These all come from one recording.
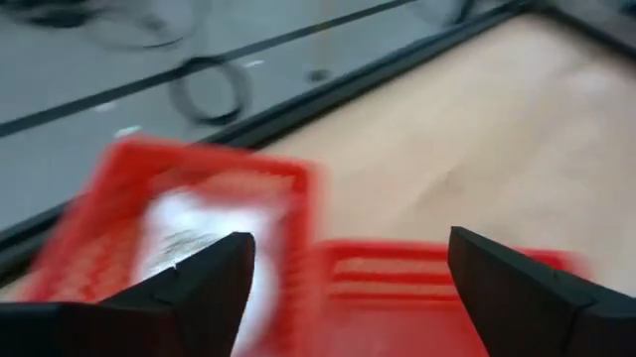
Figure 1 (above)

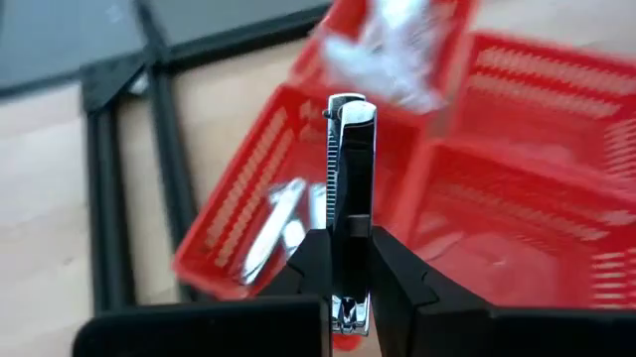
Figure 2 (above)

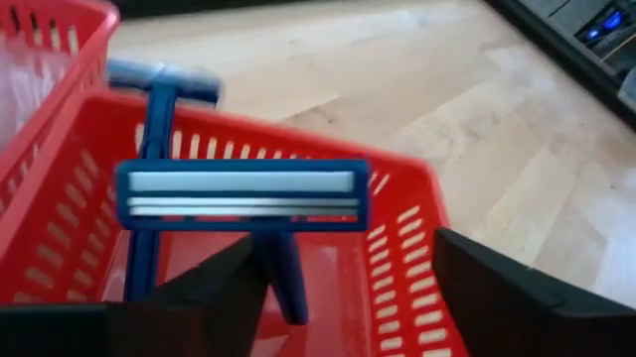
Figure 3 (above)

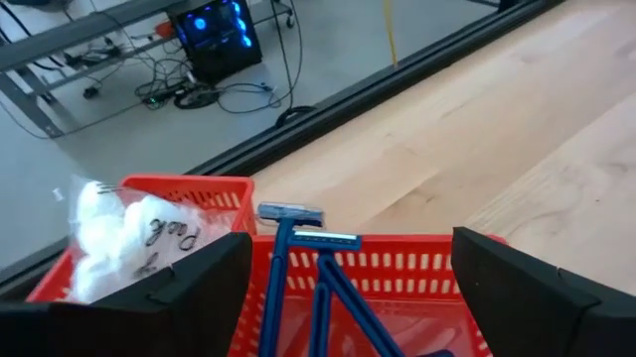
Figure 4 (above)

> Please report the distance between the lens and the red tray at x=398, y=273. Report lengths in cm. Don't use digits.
nineteen centimetres
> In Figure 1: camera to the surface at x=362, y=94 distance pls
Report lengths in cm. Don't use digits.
thirty-two centimetres
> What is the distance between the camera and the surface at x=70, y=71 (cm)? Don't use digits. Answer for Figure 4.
two hundred fifty-three centimetres
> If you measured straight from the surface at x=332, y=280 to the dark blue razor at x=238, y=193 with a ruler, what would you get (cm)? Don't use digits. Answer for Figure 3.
eleven centimetres
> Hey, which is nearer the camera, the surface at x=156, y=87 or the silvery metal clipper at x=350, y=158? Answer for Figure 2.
the silvery metal clipper at x=350, y=158
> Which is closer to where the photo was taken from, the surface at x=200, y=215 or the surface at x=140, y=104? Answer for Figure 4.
the surface at x=200, y=215
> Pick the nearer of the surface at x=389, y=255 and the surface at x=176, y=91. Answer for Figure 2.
the surface at x=389, y=255
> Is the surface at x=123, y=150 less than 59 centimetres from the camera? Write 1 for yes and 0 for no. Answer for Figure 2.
1
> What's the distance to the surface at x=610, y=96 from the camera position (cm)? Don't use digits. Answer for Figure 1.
forty-three centimetres
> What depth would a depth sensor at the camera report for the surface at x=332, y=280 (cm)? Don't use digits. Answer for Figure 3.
seventeen centimetres
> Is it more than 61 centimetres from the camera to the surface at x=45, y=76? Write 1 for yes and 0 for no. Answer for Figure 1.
1
